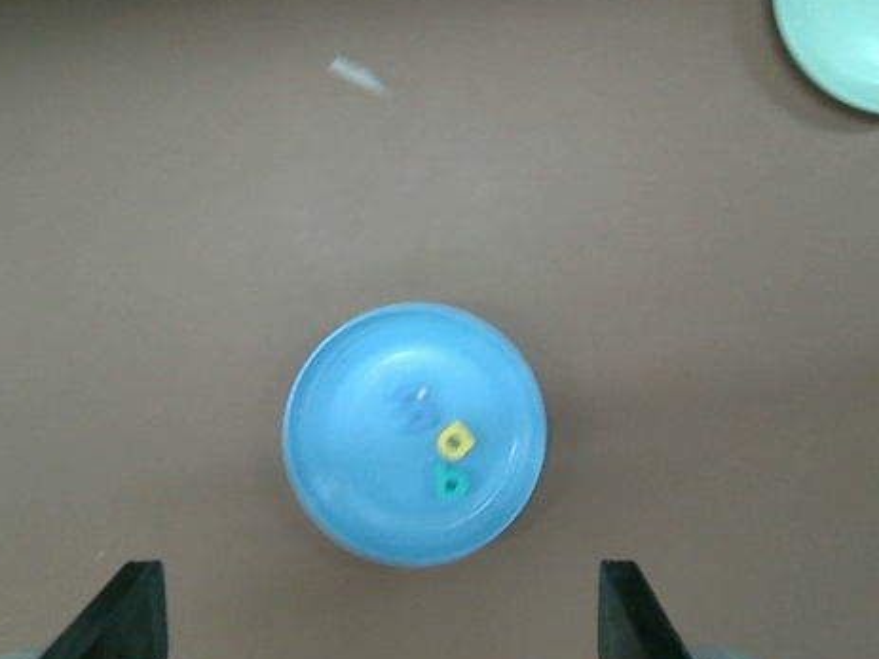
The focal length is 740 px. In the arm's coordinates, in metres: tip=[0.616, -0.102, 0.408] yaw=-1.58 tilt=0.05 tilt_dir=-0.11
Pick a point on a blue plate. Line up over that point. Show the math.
Blue plate: at (407, 371)
Going straight down, the gripper lands at: (416, 361)
Offset right in the picture ≈ -0.007 m
Offset up in the picture ≈ -0.008 m
Picture right, in the arm's axes = (cos(yaw), sin(yaw)) = (cos(-1.58), sin(-1.58)) = (-0.009, -1.000)
Picture up, in the arm's axes = (-sin(yaw), cos(yaw)) = (1.000, -0.009)
Move = offset right × picture right + offset up × picture up = -0.007 × (-0.009, -1.000) + (-0.008) × (1.000, -0.009) = (-0.008, 0.007) m
New position = tip + move = (0.616, -0.102) + (-0.008, 0.007) = (0.608, -0.095) m
Distance to move = √((-0.008)² + 0.007²) = 0.011 m
Already lined up (within 0.02 m)? 0.011 < 0.02, so yes
